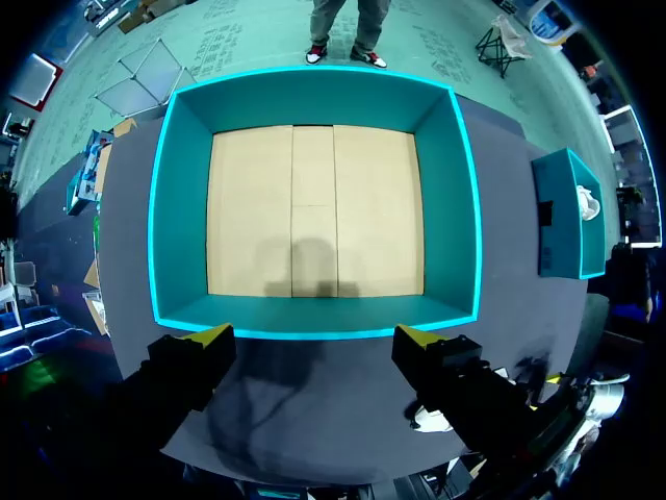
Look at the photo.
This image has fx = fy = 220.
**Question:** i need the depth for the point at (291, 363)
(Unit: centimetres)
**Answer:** Approx. 33.8 centimetres.

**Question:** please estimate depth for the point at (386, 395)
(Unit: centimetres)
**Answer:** Approx. 34.5 centimetres.

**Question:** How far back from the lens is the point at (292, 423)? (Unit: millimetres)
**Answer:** Approx. 340 millimetres.

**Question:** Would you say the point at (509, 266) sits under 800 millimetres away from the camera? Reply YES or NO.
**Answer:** YES.

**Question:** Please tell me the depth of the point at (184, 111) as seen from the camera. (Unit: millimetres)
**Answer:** Approx. 203 millimetres.

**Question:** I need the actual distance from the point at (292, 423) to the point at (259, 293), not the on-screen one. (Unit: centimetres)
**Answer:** Approx. 28.7 centimetres.

